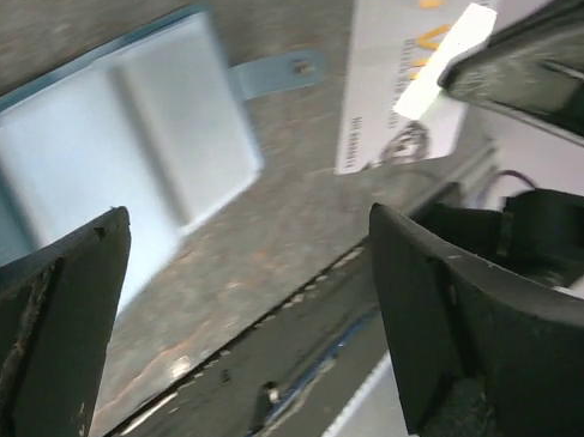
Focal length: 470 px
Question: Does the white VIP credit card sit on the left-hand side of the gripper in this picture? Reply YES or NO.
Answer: NO

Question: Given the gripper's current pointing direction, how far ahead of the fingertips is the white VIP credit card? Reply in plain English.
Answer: 58 millimetres or so.

